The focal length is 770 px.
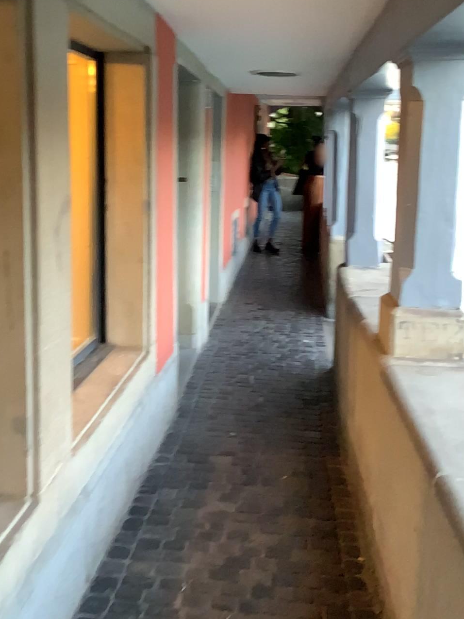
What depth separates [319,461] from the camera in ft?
12.2

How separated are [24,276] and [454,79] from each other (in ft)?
5.30

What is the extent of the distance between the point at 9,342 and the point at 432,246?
62.1 inches

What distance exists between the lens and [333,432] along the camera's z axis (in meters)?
4.12

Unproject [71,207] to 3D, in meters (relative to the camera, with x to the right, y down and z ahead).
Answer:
(-0.68, -0.43, 3.24)

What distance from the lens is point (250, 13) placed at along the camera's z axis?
355 centimetres

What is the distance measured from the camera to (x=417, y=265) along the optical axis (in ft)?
9.54

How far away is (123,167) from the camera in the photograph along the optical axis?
354cm

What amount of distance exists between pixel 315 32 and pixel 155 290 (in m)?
1.63

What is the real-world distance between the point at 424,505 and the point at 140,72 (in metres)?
2.44

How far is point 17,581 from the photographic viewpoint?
6.40 feet

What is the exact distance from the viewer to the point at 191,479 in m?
3.43

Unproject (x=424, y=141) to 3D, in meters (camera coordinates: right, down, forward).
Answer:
(0.70, -0.61, 2.79)

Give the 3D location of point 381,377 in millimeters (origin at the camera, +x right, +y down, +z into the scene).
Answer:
(545, 249, 2860)

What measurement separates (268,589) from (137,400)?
1.03 meters

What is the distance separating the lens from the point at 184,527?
3014 millimetres

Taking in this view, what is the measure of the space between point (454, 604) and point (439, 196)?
1.55 m

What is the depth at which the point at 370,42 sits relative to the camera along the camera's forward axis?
13.4 ft
